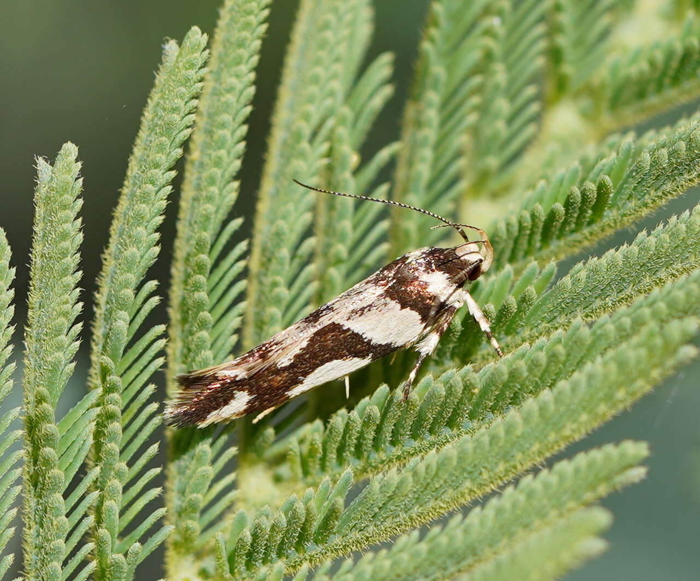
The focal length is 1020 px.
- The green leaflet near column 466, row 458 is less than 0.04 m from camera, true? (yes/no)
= yes
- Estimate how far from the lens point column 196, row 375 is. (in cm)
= 3.3
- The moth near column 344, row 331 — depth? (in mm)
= 37
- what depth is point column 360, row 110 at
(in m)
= 0.038
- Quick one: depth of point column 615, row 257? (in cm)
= 3.1
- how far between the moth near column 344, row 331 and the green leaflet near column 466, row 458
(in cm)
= 1.0
